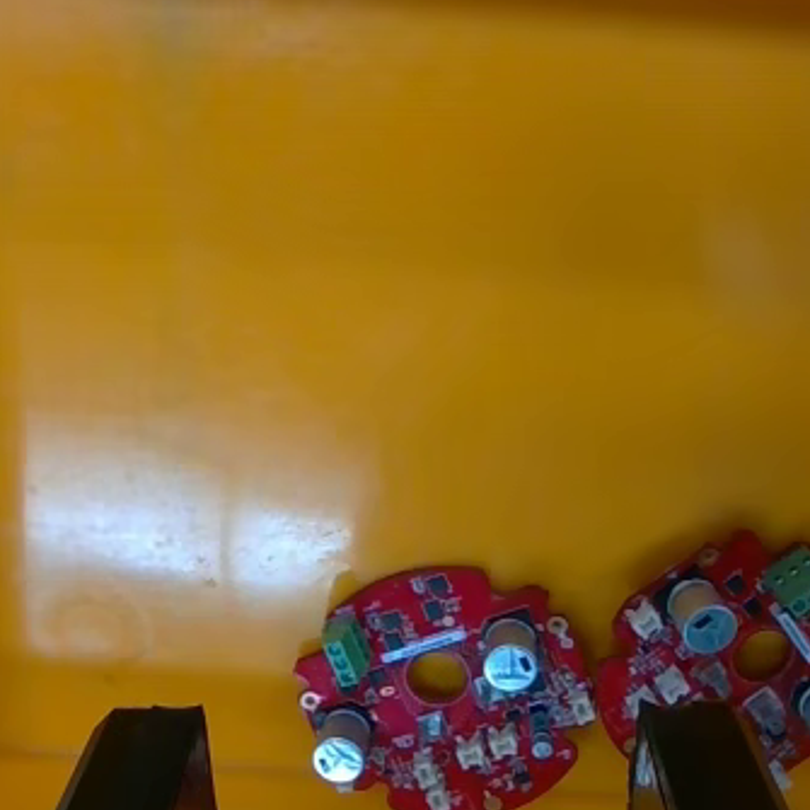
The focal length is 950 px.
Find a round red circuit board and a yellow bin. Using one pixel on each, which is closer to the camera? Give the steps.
Round red circuit board: pixel (477, 748), depth ≈ 30.1 cm
Yellow bin: pixel (429, 64), depth ≈ 24.0 cm
Depths: 24.0 < 30.1
Closer to the camera: yellow bin
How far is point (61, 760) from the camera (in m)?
0.325
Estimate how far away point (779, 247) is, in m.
0.254
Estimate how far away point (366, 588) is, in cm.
29.6
